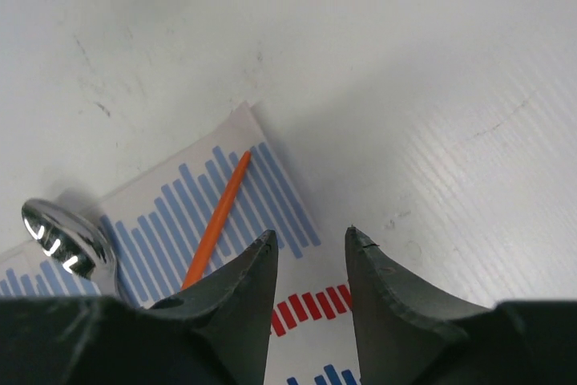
Operator: If only the metal spoon at [73, 241] can move, must it move right to line up with the gripper?
1) No
2) Yes
Robot: 2
Operator: Which way along the left-right axis of the frame is the hand from the orange-handled utensil at [214, 226]?
1) left
2) right
Robot: 2
